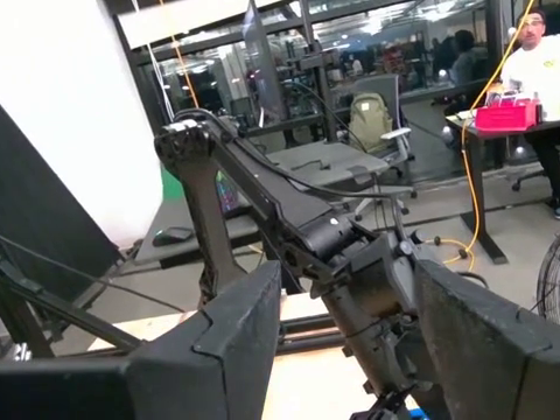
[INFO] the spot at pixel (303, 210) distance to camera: 0.40m
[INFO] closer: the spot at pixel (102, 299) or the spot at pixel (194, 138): the spot at pixel (194, 138)
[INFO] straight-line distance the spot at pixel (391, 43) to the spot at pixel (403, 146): 1.08m
